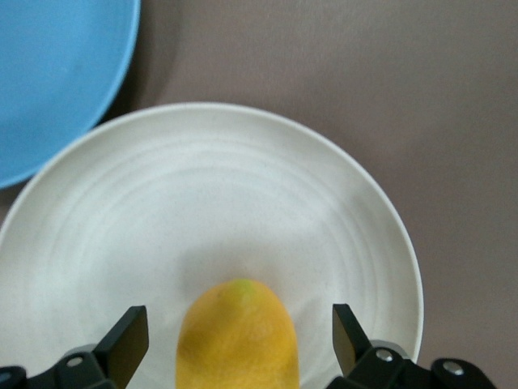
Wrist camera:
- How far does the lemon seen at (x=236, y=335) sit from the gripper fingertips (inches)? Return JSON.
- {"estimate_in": 0.7}
